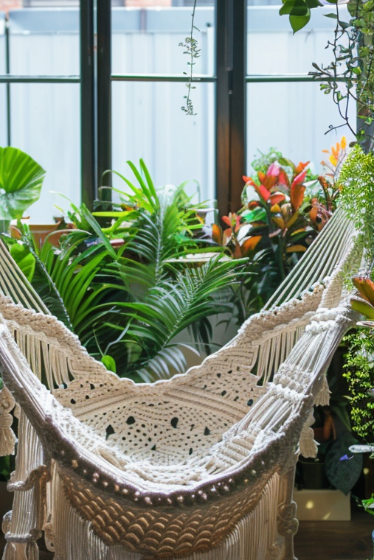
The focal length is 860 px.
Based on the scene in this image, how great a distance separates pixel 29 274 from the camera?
260 cm

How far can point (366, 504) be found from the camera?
204 centimetres

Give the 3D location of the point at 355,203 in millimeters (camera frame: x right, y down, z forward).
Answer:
(350, -159, 1792)

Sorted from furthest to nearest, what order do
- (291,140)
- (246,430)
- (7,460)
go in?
(291,140), (7,460), (246,430)

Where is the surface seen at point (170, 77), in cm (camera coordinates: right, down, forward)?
(-6, -70, 292)

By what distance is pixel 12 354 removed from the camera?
1834 mm

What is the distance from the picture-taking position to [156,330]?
8.48 ft

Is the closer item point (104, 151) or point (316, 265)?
point (316, 265)

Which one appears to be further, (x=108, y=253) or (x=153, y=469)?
(x=108, y=253)

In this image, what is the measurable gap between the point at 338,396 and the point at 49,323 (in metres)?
1.01

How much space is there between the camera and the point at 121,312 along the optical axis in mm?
2587

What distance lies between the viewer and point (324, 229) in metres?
2.02

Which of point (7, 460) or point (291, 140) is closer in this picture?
point (7, 460)

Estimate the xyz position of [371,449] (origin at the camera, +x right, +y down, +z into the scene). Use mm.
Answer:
(429, 395, 2047)

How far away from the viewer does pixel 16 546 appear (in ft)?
6.30

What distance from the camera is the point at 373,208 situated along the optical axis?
1.76m

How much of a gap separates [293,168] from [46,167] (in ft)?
2.81

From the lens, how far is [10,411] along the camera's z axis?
2.01 m

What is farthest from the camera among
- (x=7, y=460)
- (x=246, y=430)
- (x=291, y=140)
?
(x=291, y=140)

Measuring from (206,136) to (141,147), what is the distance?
9.1 inches

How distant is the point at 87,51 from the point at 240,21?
1.75 feet

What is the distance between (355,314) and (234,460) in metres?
0.43

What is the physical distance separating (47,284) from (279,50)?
1153 mm
